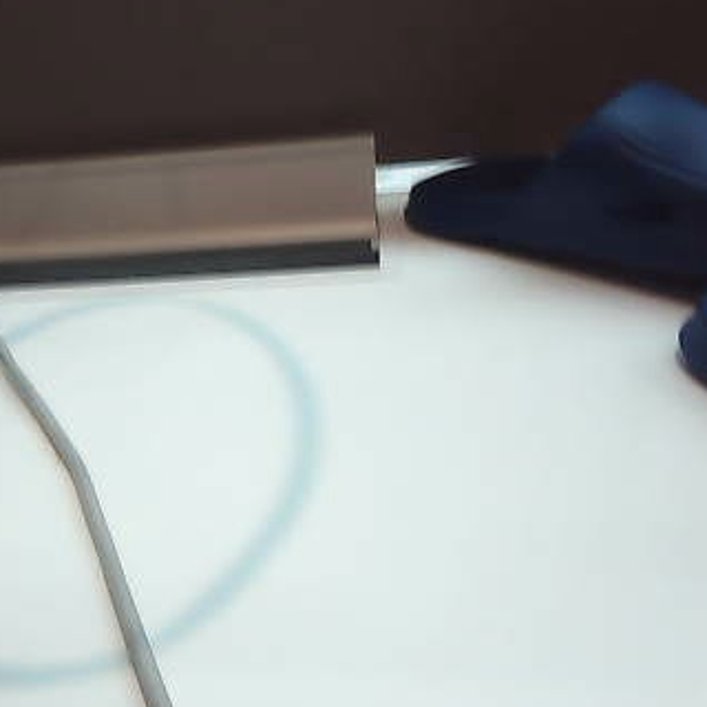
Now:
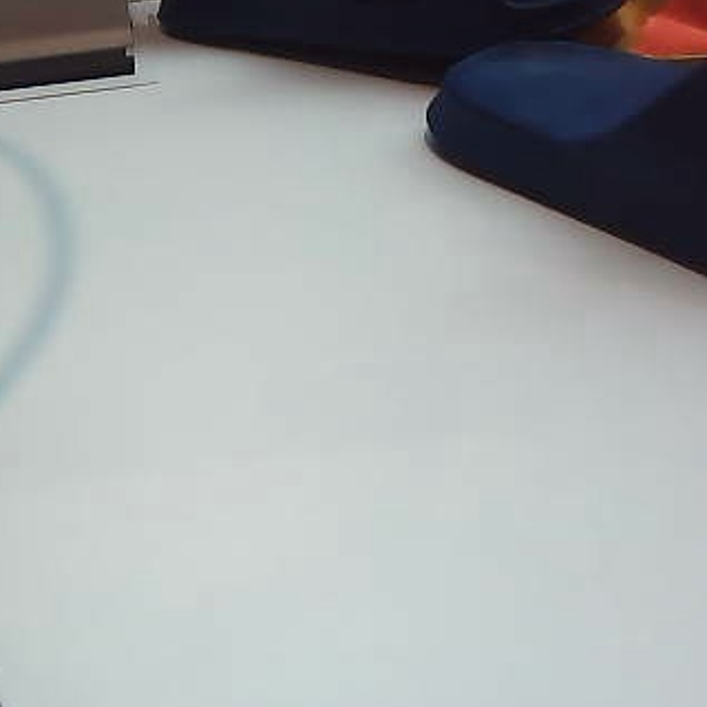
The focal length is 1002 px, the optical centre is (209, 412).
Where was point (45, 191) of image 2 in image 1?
[293, 376]
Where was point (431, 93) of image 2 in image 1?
[684, 312]
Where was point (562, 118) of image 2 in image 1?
out of view
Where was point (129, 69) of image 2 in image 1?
[374, 261]
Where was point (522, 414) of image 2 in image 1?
out of view
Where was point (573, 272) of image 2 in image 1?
out of view
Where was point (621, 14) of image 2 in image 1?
out of view
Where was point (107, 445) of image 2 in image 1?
[350, 642]
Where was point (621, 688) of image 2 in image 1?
out of view
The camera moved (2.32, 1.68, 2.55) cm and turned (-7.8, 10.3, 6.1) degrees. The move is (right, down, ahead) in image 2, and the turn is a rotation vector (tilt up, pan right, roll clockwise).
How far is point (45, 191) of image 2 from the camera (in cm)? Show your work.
Match in image 1: (293, 376)
Lens distortion: small
With the camera's turn undone = (293, 376) rotated by (7.8, -10.3, -6.1) degrees = (101, 238)
Shift in x = 101 − 45 = 56 px
Pixels from centre = 101 − 209 = -108 px
Depth = (focal length × move right − pixels from centre × move ahead) ÷ shift = (1002 × 2.32 − (-108) × 2.55) ÷ 56 = (2324.64 − (-275.4)) ÷ 56 = 2600.04 ÷ 56 = 46.4 cm
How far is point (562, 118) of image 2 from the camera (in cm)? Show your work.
Match in image 1: out of view, so can't triangulate
Estimated depth ≈ 39.0 cm
